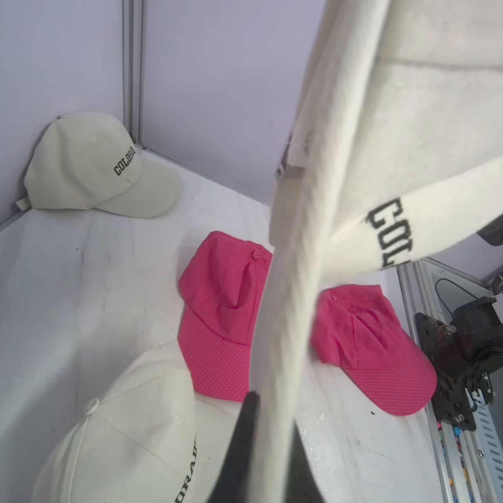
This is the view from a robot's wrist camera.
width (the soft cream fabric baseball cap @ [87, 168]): 160 mm
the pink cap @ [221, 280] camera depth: 430 mm
